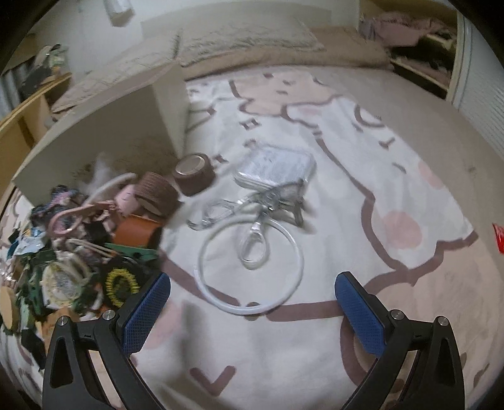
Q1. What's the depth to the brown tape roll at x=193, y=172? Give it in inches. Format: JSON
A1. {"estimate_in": 6.9}

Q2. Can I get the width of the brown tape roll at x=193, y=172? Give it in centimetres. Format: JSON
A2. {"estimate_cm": 3.8}

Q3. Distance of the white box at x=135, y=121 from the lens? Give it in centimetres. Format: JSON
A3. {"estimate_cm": 15.3}

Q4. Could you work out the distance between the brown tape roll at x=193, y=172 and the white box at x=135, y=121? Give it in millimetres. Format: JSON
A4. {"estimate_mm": 86}

